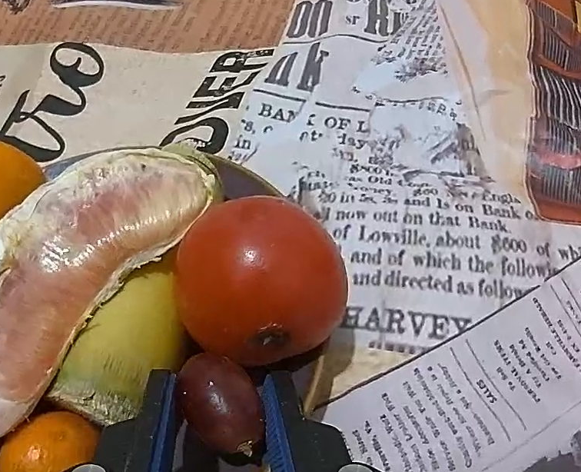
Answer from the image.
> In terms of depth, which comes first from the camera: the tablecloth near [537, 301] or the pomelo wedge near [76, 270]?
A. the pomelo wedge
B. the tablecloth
A
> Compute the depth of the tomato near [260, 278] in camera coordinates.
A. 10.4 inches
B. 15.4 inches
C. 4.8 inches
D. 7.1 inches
C
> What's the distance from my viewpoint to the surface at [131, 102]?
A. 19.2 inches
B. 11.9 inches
B
